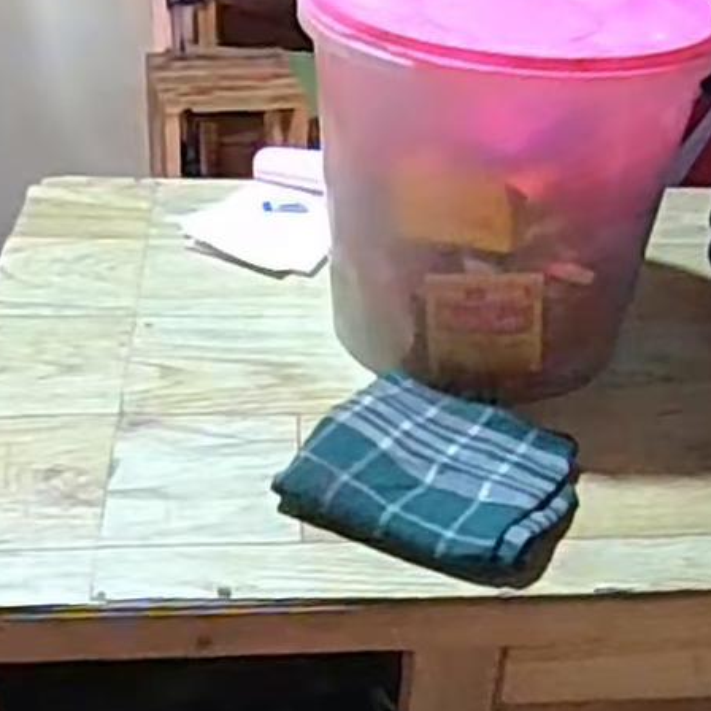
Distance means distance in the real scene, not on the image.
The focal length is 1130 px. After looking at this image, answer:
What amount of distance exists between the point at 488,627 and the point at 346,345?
0.251m

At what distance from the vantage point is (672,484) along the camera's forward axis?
68.3 centimetres

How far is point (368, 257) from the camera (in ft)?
2.404

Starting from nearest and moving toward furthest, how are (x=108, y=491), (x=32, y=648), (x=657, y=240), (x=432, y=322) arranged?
1. (x=32, y=648)
2. (x=108, y=491)
3. (x=432, y=322)
4. (x=657, y=240)

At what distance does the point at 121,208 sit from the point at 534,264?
1.399ft

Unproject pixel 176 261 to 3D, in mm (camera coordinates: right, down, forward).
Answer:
(-139, -73, 900)

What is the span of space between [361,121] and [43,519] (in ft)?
0.989

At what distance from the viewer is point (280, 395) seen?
0.749 metres

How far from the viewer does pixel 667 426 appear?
0.766 meters

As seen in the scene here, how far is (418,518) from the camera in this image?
2.021 feet

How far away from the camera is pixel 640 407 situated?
2.621 ft

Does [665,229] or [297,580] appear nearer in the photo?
[297,580]

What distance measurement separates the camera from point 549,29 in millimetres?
702

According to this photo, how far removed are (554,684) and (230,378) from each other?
0.295 meters

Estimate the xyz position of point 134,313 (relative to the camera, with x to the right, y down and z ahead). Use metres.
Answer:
(-0.159, -0.029, 0.827)

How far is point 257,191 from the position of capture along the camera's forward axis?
3.241ft

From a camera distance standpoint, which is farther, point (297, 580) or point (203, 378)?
point (203, 378)

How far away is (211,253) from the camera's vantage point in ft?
2.997

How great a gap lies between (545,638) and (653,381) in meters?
0.261

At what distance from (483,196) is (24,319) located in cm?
34.0

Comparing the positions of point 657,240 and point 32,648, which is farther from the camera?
point 657,240

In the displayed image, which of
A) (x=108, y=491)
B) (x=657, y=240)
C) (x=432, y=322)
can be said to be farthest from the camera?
(x=657, y=240)

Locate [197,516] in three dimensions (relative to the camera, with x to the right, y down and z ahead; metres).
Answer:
(-0.089, 0.091, 0.636)
